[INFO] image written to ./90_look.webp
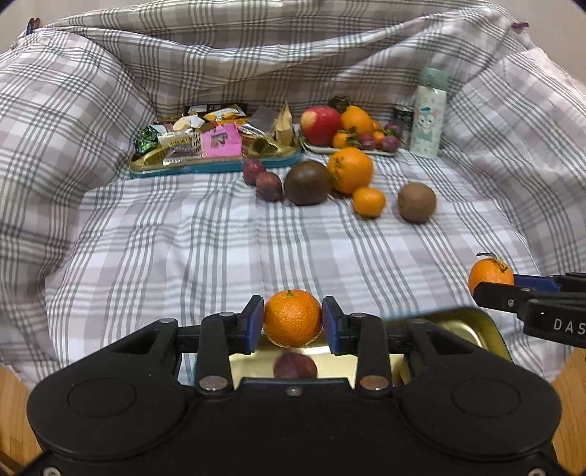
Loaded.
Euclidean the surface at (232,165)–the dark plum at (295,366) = 32.3 cm
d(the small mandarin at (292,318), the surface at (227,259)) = 17.7 cm
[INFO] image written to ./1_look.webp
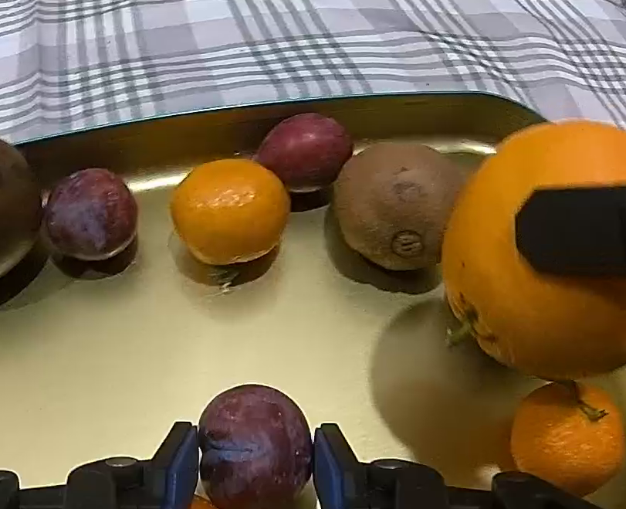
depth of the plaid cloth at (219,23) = 30.0 cm
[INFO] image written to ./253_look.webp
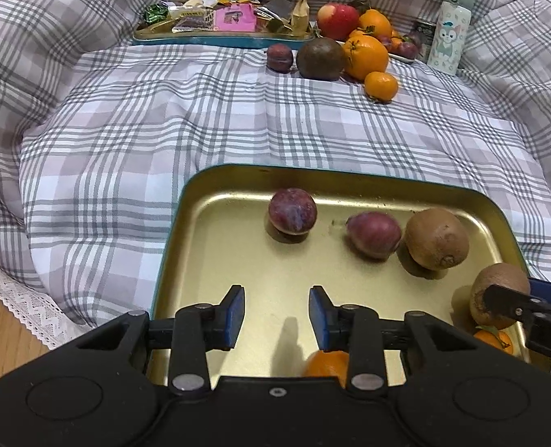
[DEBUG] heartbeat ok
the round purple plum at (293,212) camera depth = 22.7 cm
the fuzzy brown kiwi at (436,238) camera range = 21.2 cm
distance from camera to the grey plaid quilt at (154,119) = 29.3 cm
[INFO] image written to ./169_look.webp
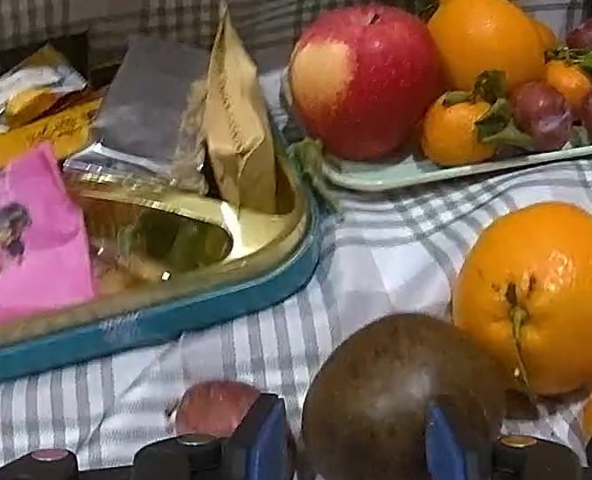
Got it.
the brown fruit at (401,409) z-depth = 18.2 cm
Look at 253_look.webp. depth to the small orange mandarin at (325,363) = 15.6 cm
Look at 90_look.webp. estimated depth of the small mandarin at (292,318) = 14.4 cm
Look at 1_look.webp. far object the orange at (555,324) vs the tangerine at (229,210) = the tangerine
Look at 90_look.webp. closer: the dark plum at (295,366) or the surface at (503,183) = the dark plum at (295,366)
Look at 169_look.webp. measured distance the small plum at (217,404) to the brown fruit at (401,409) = 6.2 cm
